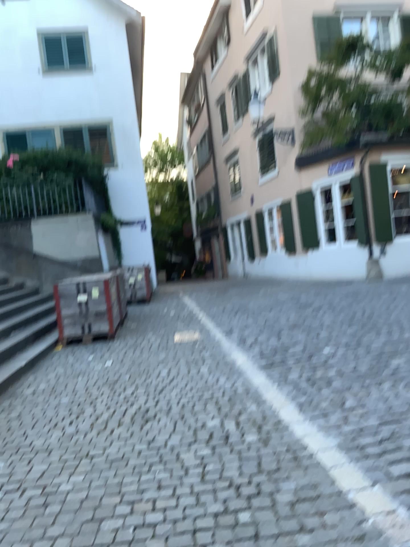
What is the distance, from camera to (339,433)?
2914 millimetres

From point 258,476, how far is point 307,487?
283 mm

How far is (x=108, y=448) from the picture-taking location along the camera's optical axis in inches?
121

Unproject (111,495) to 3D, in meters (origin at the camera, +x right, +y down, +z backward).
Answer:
(-0.50, 1.22, -2.47)

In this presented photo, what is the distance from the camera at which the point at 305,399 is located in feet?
11.7

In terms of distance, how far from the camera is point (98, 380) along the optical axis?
4.70 meters

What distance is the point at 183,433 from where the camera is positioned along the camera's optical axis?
321 cm

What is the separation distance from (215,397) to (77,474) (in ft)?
4.72

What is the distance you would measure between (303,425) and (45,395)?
2.55 m

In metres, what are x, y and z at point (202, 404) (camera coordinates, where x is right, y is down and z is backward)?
(-0.01, 1.12, -3.78)

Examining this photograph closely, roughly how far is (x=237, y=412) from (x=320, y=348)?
5.67 ft

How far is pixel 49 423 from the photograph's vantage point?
365 cm

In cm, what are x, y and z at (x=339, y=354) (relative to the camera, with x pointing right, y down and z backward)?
(134, 86, -457)

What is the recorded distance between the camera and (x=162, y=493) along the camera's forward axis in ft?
8.02

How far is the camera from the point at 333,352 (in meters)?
4.68

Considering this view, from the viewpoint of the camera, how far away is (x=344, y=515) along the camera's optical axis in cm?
211
